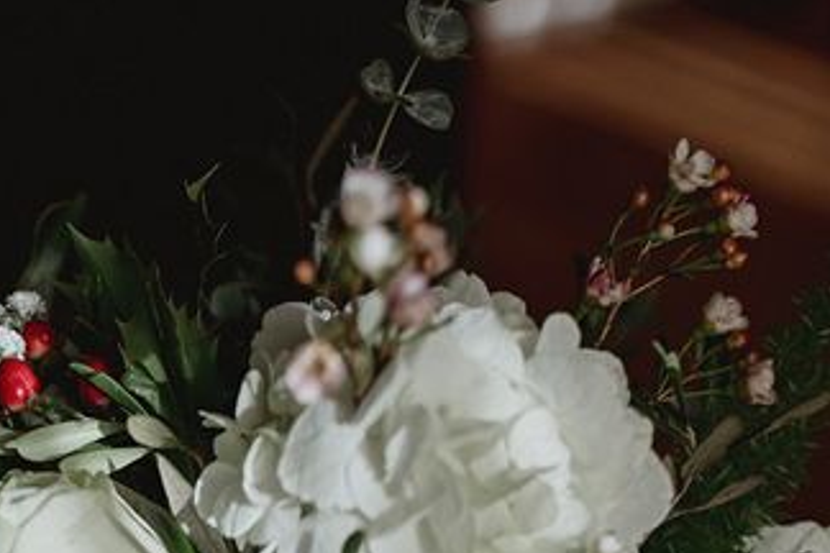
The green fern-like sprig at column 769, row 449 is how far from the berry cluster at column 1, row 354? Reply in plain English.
The Euclidean distance from the berry cluster at column 1, row 354 to the green fern-like sprig at column 769, row 449 measures 25.0 centimetres.
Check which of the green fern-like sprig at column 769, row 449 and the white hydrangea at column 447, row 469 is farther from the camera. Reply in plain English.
Comparing how far the green fern-like sprig at column 769, row 449 and the white hydrangea at column 447, row 469 are from the camera, the farther is the green fern-like sprig.
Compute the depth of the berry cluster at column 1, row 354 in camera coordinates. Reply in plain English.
In this image, the depth of the berry cluster at column 1, row 354 is roughly 93.3 centimetres.
